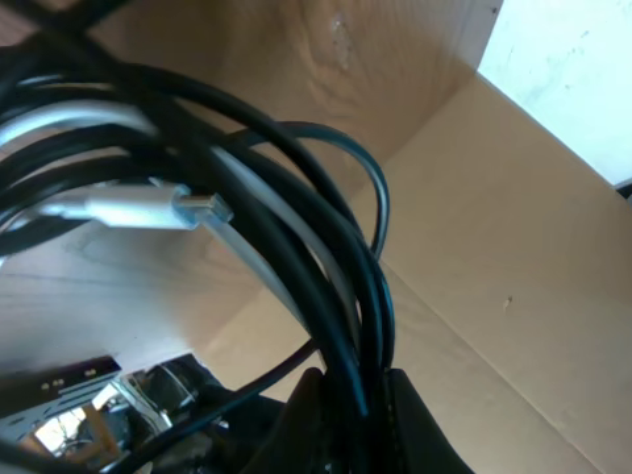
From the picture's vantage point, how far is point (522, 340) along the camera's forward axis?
76.8 centimetres

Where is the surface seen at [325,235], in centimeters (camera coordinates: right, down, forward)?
(0.2, 0.0, 9.3)

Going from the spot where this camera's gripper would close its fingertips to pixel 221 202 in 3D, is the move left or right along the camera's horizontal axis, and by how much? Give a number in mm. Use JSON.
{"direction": "left", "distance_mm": 27}

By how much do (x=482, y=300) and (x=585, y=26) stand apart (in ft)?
1.578

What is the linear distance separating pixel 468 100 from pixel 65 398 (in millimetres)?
806

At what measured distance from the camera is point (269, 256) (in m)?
0.088

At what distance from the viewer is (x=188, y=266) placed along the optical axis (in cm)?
50.5

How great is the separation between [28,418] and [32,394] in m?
0.020

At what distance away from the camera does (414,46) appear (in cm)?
50.6

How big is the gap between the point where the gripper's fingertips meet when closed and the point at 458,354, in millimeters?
770

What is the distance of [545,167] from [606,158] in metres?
0.104

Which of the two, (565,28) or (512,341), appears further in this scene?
(512,341)

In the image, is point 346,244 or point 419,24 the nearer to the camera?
point 346,244

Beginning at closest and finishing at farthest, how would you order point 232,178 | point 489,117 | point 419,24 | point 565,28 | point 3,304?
point 232,178 → point 3,304 → point 419,24 → point 565,28 → point 489,117

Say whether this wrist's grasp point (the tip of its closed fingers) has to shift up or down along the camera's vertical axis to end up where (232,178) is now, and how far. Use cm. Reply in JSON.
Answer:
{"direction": "up", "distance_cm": 4.5}

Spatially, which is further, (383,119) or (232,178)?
(383,119)

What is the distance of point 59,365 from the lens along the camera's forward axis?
462 mm

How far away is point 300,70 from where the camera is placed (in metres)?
0.368

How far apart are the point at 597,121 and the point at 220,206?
76.7 centimetres

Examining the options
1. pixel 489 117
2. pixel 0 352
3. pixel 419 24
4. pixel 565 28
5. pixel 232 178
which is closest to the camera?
pixel 232 178

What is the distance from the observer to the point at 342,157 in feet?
1.988

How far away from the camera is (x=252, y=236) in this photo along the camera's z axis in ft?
0.288

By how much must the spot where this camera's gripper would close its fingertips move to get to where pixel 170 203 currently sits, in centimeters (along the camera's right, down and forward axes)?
(-3.8, -4.1, -0.5)

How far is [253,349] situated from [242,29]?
2.069 feet

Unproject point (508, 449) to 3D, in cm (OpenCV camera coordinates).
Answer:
(35.7, 39.5, 75.6)

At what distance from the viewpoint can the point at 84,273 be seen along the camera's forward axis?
1.191 ft

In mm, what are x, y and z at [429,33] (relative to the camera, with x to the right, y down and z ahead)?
(140, -250, 511)
